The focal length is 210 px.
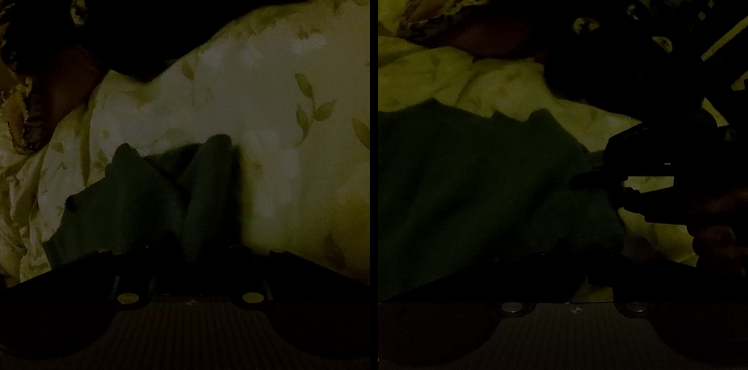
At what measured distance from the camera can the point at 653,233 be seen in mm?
224

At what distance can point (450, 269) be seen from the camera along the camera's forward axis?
0.15 metres

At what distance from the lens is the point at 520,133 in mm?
245

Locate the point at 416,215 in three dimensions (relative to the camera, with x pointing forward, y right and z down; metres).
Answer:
(0.157, -0.132, 0.026)

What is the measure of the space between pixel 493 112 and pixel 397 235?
7.63 inches

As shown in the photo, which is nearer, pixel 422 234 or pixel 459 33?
pixel 422 234

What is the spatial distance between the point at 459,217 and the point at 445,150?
8.0cm

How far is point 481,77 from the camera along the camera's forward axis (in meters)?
0.31

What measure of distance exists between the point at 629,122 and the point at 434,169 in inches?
11.49

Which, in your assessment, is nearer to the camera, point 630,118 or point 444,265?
point 444,265

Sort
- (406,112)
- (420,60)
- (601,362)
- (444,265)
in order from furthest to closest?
1. (420,60)
2. (406,112)
3. (444,265)
4. (601,362)

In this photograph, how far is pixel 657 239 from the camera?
0.725 feet

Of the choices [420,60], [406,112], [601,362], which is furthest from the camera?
[420,60]

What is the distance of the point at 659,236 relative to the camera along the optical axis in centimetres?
22.2

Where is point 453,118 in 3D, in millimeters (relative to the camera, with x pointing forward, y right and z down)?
(225, -134, -82)

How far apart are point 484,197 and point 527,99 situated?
178 millimetres

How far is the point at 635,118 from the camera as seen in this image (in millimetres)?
346

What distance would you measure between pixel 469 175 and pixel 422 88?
0.649 ft

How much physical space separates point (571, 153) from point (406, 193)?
0.611 ft

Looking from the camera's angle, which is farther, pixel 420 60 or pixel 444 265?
pixel 420 60

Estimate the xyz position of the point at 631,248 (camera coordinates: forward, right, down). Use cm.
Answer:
(21.2, 7.3, 6.8)

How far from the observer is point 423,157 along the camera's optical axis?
18.7 cm

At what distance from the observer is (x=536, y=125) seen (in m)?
0.26
